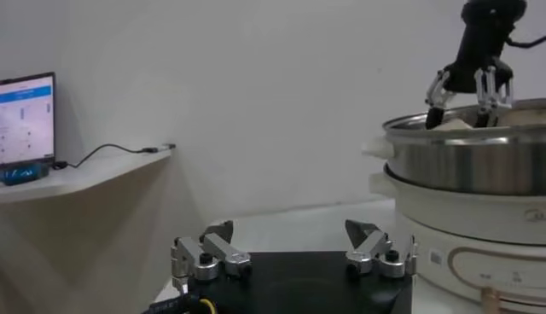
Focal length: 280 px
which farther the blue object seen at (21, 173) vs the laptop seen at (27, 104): laptop
